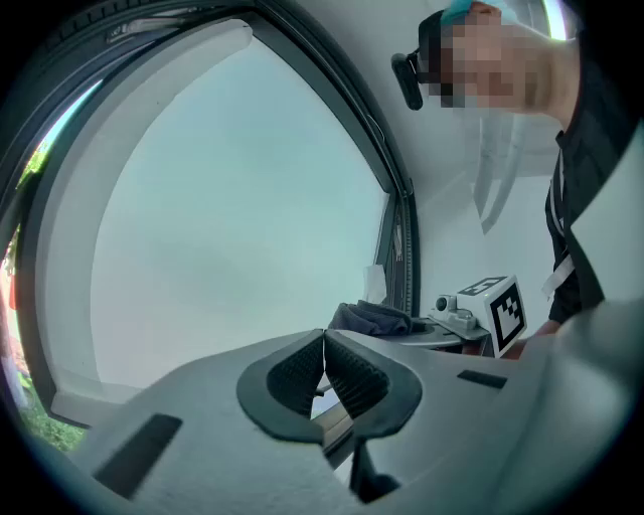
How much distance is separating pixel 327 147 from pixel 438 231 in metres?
0.512

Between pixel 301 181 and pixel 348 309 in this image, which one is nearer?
pixel 348 309

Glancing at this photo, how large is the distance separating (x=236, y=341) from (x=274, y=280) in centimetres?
12.9

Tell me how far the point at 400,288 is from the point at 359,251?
0.211 meters

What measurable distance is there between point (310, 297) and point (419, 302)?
0.416m

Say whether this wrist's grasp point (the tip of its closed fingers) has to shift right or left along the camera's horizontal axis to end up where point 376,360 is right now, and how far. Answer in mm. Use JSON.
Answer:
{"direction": "right", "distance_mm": 19}

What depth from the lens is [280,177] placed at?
26.4cm

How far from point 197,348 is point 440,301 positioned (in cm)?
35.0

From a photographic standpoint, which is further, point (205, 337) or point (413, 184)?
point (413, 184)

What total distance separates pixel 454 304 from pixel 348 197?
38.0cm

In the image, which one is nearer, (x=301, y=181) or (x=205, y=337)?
(x=205, y=337)

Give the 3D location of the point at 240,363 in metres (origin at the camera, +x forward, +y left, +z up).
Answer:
(0.058, 0.039, -0.052)

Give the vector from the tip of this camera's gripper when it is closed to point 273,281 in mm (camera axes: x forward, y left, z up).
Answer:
(163, 100, 3)

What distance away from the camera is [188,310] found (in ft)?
0.550

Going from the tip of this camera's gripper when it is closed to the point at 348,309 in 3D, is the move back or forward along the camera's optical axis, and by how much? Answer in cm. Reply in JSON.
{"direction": "forward", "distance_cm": 4.2}

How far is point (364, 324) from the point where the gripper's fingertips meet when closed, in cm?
4.6

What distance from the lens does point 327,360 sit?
0.096 meters

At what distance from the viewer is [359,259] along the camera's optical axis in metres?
0.501

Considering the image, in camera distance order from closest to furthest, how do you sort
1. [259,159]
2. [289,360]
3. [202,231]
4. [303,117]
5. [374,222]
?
1. [289,360]
2. [202,231]
3. [259,159]
4. [303,117]
5. [374,222]

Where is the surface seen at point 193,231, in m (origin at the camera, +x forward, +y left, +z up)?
(0.171, 0.176, 0.031)

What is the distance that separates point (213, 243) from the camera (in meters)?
0.193

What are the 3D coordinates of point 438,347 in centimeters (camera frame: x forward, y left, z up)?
(10.4, -10.4, -8.4)

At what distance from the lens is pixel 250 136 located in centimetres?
20.7

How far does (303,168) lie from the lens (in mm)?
301

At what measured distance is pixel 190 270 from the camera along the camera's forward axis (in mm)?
170

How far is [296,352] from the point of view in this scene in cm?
7.3

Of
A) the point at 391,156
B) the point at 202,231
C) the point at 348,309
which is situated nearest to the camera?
the point at 348,309
